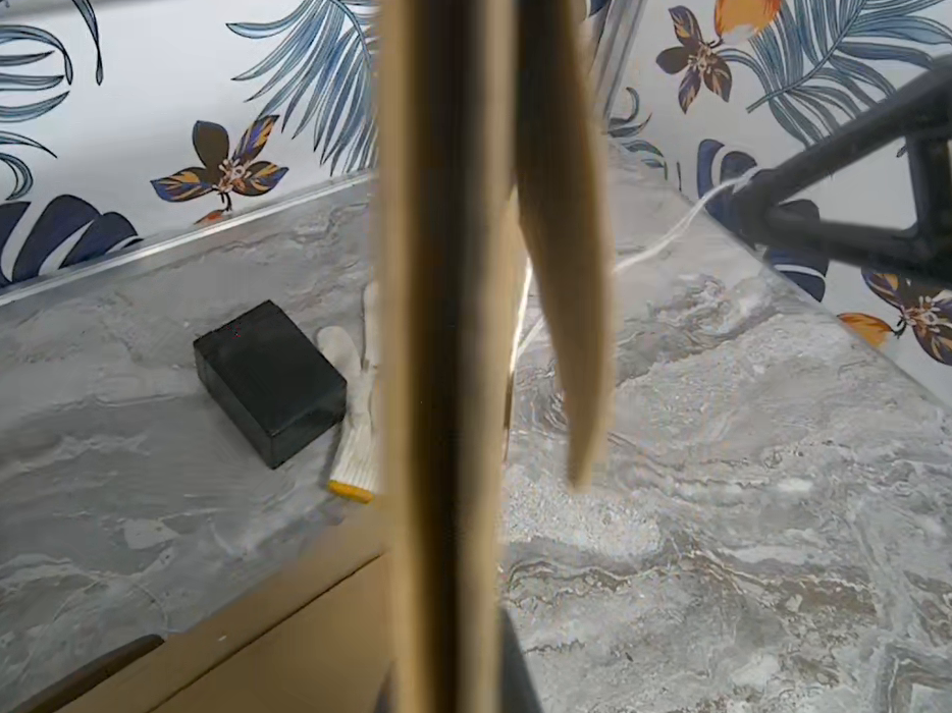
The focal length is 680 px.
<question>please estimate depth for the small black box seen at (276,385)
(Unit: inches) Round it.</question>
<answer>20 in</answer>
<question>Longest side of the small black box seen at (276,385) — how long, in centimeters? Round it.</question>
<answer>11 cm</answer>
